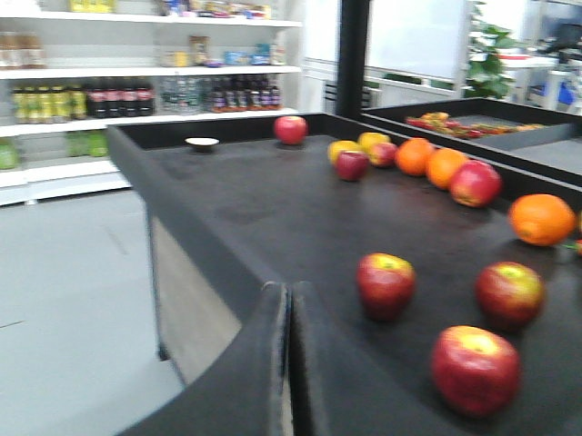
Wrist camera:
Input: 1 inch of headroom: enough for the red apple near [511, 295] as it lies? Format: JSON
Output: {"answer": false}
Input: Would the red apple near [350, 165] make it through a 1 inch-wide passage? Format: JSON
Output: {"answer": false}
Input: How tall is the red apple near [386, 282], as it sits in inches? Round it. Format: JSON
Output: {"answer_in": 3}
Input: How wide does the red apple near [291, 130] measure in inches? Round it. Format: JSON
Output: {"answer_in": 4}
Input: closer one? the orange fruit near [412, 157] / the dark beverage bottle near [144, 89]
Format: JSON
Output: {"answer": "orange fruit"}
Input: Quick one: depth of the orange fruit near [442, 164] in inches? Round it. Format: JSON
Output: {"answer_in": 41}
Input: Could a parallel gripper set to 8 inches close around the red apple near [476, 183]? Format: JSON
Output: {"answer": true}
